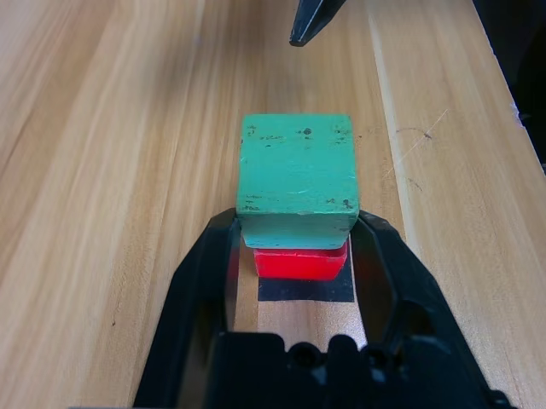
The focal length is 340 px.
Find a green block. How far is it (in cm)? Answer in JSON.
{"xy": [295, 180], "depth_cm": 10.7}
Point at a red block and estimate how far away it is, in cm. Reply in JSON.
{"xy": [300, 263], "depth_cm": 15.0}
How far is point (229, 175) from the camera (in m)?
0.207
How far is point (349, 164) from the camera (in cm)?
10.8
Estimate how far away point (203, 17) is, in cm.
28.4
